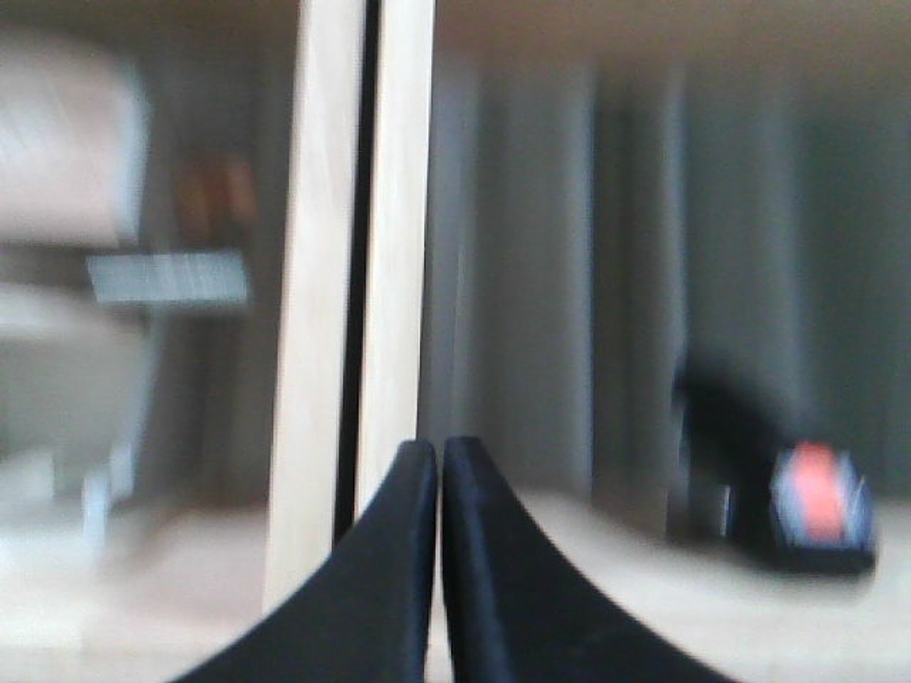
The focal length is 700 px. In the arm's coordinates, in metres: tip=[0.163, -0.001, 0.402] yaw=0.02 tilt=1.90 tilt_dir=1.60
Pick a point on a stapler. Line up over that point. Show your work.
Stapler: pixel (796, 498)
Where the gripper would land: (439, 482)
Error right in the image ≈ 0.149 m
Error up in the image ≈ 0.156 m (as if seen from straight overhead; perspective puts the point's pixel below the landing spot)
Image right, in the arm's axes = (cos(yaw), sin(yaw)) = (cos(0.02), sin(0.02)) = (1.000, 0.020)
Image up, in the arm's axes = (-sin(yaw), cos(yaw)) = (-0.020, 1.000)
Move = error right · image right + error up · image up = 0.149 · (1.000, 0.020) + 0.156 · (-0.020, 1.000) = (0.146, 0.159) m
New position = tip + move = (0.163, -0.001) + (0.146, 0.159) = (0.309, 0.158) m
Length of the move = √(0.146² + 0.159²) = 0.216 m
Lined up to begin with (within 0.02 m)? 0.216 ≥ 0.02, so no
